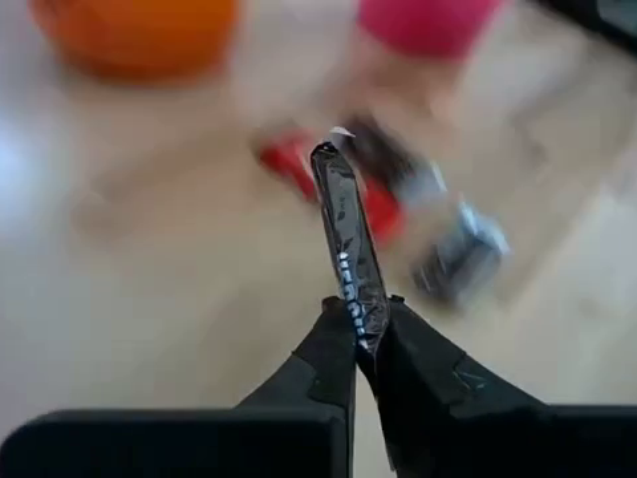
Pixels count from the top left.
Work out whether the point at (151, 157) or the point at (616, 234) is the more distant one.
The point at (616, 234) is the more distant one.
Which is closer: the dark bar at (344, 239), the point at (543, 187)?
The dark bar at (344, 239) is closer to the camera.
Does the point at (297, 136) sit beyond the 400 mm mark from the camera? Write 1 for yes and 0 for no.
0
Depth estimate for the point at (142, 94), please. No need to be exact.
Estimated at 254 mm.
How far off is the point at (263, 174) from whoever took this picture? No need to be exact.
It's 235 mm away.
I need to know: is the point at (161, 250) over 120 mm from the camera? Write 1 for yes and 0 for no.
1
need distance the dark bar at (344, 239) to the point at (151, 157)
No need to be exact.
roughly 163 mm
